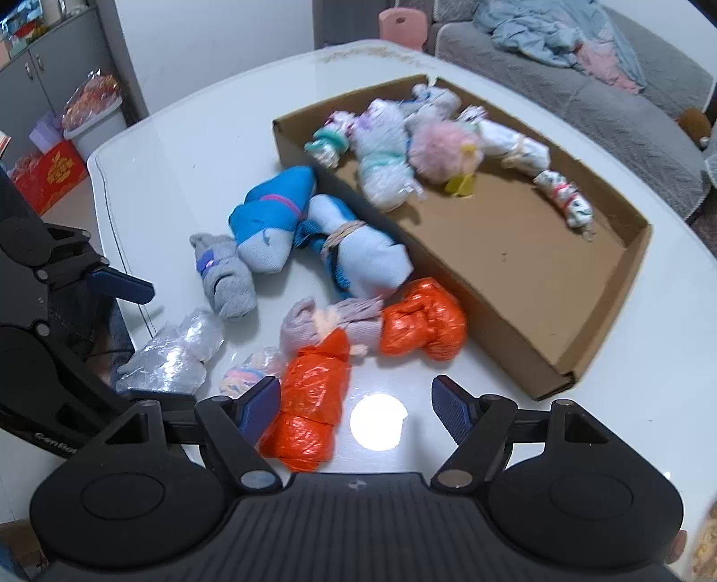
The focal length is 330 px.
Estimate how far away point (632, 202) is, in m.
0.299
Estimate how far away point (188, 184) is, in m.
0.300
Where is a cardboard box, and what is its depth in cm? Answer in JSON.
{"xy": [541, 293], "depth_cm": 23.2}
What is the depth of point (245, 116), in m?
0.363
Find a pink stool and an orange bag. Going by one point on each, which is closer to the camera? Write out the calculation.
Pink stool: pixel (404, 27), depth: about 76.6 cm
Orange bag: pixel (429, 320), depth: about 19.7 cm
Compare the depths: 19.7 < 76.6
Closer to the camera: orange bag
